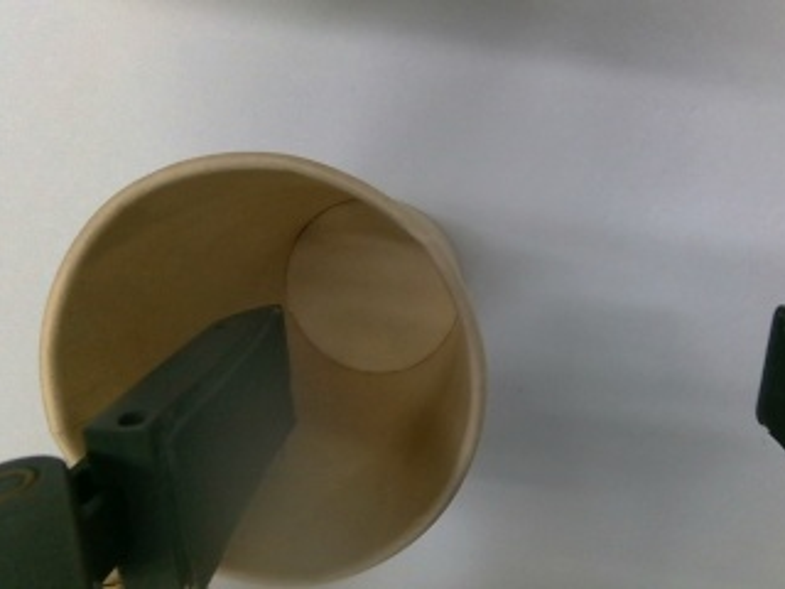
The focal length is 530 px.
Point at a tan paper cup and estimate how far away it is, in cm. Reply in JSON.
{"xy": [239, 231], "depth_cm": 10.5}
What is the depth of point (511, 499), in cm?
18.5
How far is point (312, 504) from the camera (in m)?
0.095
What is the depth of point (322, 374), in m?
0.160
